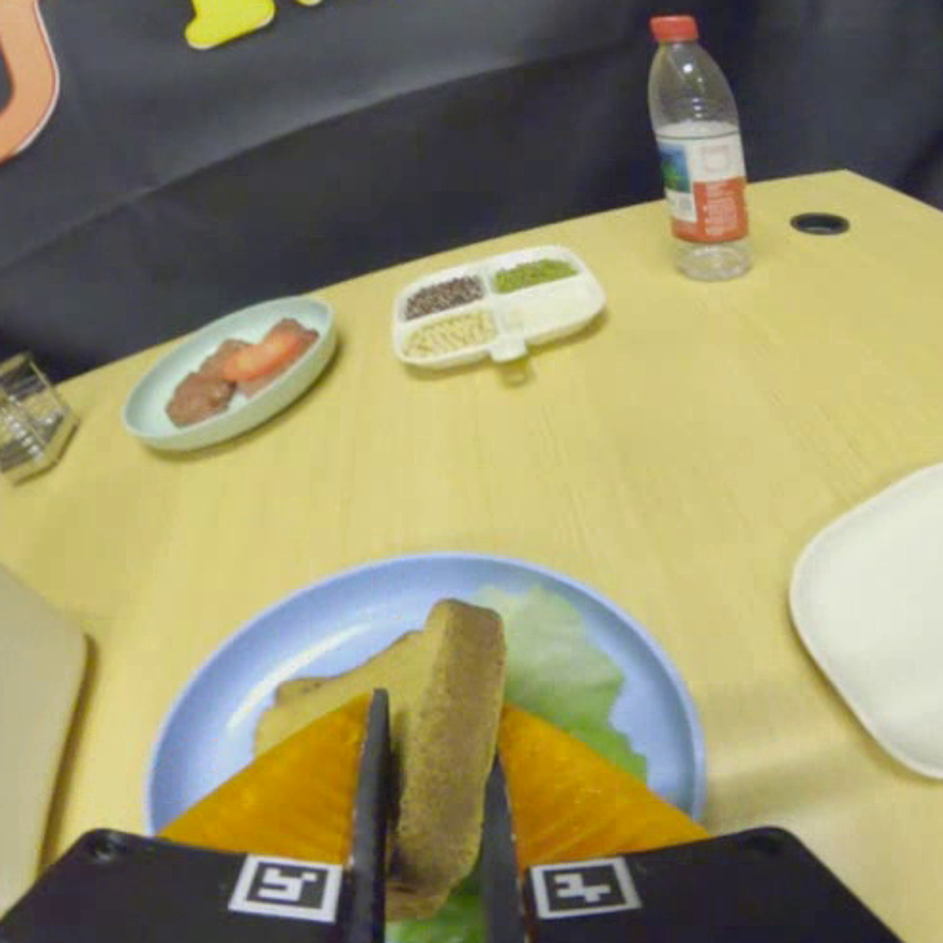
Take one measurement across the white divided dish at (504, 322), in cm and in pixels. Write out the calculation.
Physical span ≈ 16.5 cm
Edge pixels: (393, 333), (600, 285)
Apparent span = √((600 − 393)² + (333 − 285)²) = 212 px
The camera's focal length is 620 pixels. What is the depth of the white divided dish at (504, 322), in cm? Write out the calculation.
Distance = focal length × physical span ÷ apparent span = 620 × 16.5 ÷ 212 = 48.3 cm
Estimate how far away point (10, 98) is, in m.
0.53
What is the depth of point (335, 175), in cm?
67.4
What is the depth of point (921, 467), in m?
0.24
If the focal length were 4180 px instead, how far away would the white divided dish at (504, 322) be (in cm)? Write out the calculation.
Distance = focal length × physical span ÷ apparent span = 4180 × 16.5 ÷ 212 = 325.3 cm
